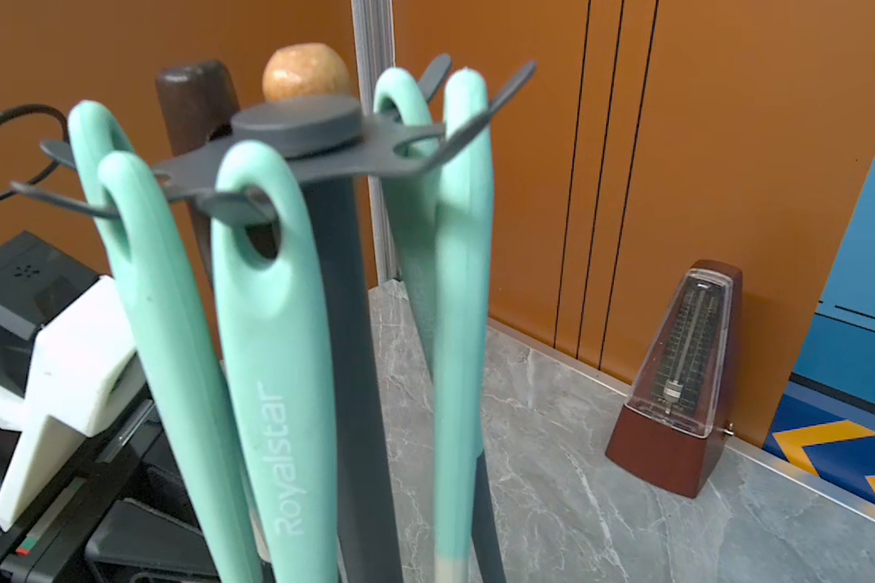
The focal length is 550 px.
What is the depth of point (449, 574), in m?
0.157
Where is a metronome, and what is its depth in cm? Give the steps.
Location: (671, 428)
Endpoints: (648, 482), (742, 276)
Size in the image = sqrt((742 - 648)^2 + (482 - 276)^2) = 226 px
Physical size ≈ 20.2 cm
Distance = focal length * physical size / size in the image = 550 * 20.2 / 226 = 49.2 cm
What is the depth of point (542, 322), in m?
0.794
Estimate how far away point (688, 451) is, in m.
0.522
